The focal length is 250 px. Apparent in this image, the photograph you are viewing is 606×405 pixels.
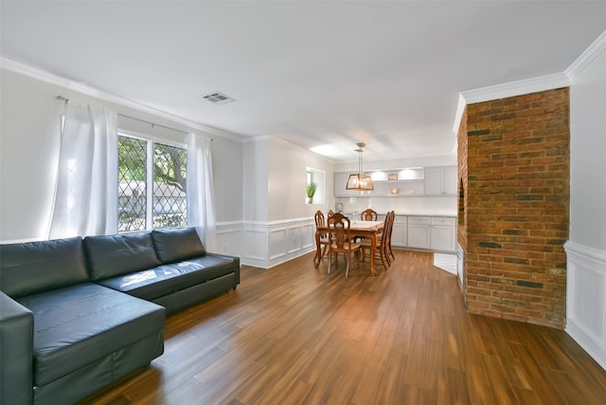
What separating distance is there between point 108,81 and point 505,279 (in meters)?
4.69

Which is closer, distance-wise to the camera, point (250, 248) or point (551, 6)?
point (551, 6)

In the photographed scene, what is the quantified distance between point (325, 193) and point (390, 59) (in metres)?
5.03

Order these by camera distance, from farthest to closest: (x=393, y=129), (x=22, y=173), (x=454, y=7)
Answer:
(x=393, y=129)
(x=22, y=173)
(x=454, y=7)

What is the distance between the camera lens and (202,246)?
3670 millimetres

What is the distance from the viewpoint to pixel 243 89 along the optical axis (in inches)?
108

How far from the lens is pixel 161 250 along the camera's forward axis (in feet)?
10.4

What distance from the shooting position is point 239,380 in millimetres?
1716

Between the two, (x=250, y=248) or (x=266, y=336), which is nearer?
(x=266, y=336)

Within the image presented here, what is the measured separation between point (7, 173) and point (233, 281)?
8.16 ft

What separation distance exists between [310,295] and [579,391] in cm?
240

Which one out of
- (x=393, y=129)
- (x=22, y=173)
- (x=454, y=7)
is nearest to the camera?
(x=454, y=7)

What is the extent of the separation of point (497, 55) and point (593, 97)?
902 millimetres

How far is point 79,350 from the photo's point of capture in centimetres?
147

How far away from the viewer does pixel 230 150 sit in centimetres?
468

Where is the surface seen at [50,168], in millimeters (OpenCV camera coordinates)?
(-2589, -350, 2518)

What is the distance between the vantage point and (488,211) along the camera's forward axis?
2732mm

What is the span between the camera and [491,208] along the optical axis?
271cm

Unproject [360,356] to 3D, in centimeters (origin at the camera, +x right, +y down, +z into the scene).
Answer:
(47, 125, 200)

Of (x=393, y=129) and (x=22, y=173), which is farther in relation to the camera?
(x=393, y=129)

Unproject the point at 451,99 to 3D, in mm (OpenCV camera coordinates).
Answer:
(1780, -1240, 2947)

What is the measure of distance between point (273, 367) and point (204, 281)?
60.8 inches

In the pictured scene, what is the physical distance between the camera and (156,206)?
141 inches
